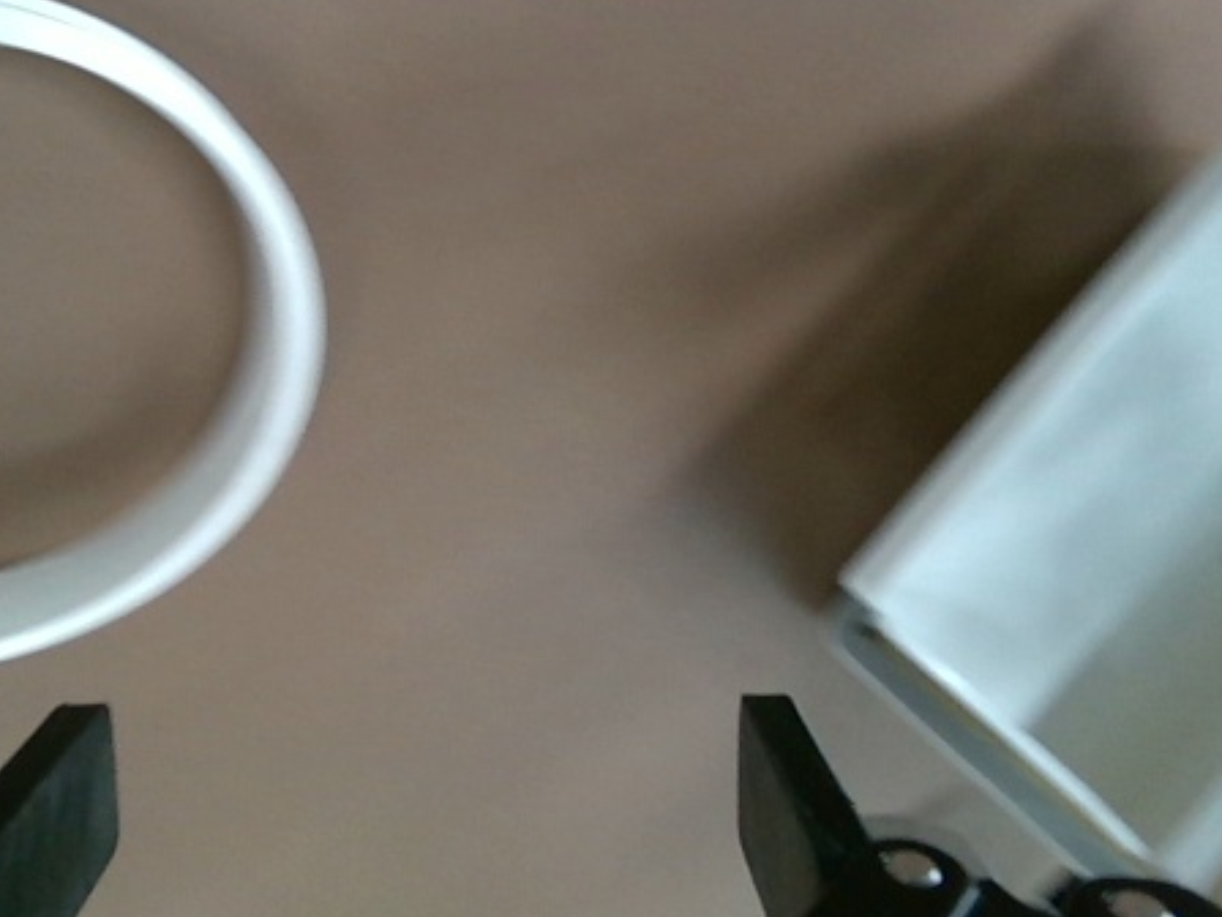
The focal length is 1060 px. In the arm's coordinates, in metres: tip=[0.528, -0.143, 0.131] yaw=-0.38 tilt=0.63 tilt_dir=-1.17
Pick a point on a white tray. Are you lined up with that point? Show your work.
White tray: pixel (1144, 558)
Going straight down, the gripper lands at: (210, 329)
Gap right in the picture ≈ 0.343 m
Gap up in the picture ≈ -0.168 m
Picture right, in the arm's axes = (cos(yaw), sin(yaw)) = (cos(-0.38), sin(-0.38)) = (0.929, -0.371)
Picture up, in the arm's axes = (-sin(yaw), cos(yaw)) = (0.371, 0.929)
Move = gap right × picture right + gap up × picture up = 0.343 × (0.929, -0.371) + (-0.168) × (0.371, 0.929) = (0.256, -0.283) m
Goal = tip + move = (0.528, -0.143) + (0.256, -0.283) = (0.784, -0.426) m
Distance to move = √(0.256² + (-0.283)²) = 0.382 m
Lined up (within 0.02 m)? 0.382 ≥ 0.02, so no
